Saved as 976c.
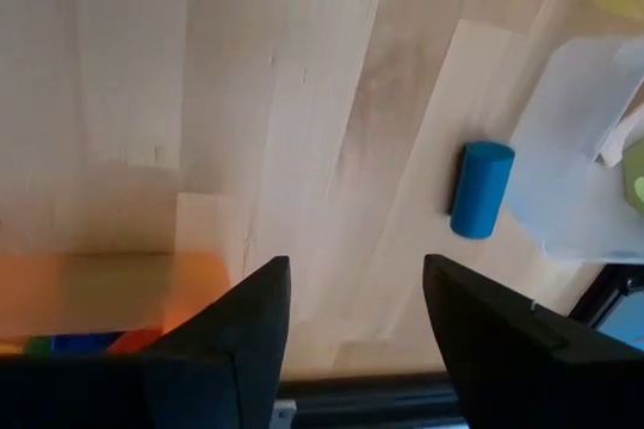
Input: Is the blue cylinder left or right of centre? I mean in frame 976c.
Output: right
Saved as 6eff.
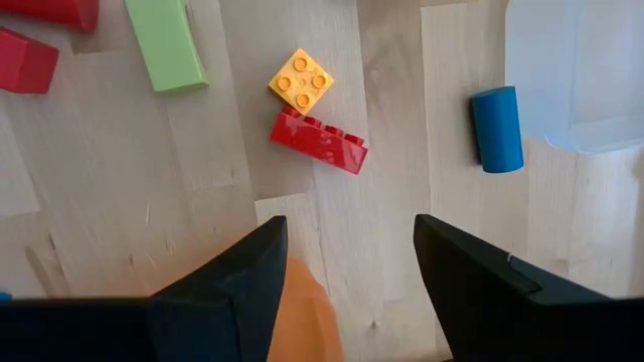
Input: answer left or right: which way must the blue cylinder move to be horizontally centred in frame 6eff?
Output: left
